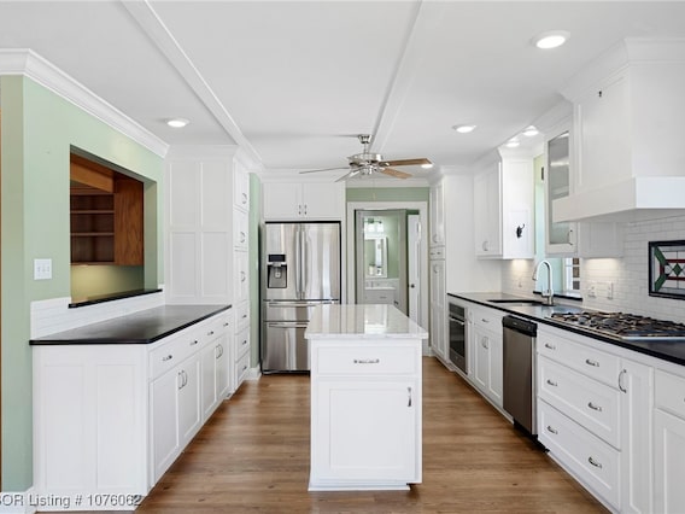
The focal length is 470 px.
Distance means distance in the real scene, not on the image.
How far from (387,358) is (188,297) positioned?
263cm

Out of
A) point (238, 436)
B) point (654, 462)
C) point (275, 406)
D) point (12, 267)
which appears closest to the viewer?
point (654, 462)

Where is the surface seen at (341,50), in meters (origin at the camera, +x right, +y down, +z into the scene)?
(0.00, -1.09, 2.49)

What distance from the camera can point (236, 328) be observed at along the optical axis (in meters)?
4.74

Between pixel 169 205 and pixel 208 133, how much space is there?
3.02 feet

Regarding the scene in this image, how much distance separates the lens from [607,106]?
2721 millimetres

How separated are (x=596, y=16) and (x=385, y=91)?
4.22 ft

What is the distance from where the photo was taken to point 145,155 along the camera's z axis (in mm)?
4135

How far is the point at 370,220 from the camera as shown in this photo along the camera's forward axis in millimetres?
7000

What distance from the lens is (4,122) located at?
8.21 ft

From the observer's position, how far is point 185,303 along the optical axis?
4.60 meters

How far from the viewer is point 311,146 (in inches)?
182

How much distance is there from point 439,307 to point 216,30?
14.9ft

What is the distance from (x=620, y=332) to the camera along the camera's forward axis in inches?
94.9

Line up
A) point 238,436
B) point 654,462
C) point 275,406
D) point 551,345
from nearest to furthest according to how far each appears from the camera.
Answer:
point 654,462
point 551,345
point 238,436
point 275,406

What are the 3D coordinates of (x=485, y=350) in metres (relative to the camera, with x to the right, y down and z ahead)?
(1.31, 0.86, 4.35)

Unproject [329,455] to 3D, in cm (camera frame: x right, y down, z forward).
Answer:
(-7, 111, 264)

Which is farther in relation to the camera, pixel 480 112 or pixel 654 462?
pixel 480 112

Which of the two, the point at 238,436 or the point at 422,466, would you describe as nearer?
the point at 422,466

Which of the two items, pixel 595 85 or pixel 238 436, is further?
pixel 238 436

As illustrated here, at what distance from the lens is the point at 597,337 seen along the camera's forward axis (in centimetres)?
242

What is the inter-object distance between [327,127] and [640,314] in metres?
2.65

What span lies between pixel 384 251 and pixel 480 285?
167cm
